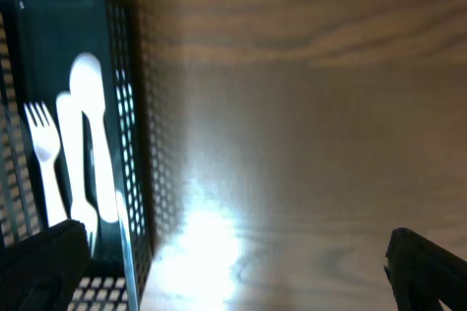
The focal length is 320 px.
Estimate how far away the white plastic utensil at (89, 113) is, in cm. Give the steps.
True size: about 15.5 cm
Edge pixels: (82, 53), (103, 218)
Size in the image = sqrt((103 - 82)^2 + (218 - 53)^2) = 166 px
Distance = focal length * true size / size in the image = 320 * 15.5 / 166 = 29.9 cm
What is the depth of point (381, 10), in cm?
26.8
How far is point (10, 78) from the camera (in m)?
0.272
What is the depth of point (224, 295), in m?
0.339
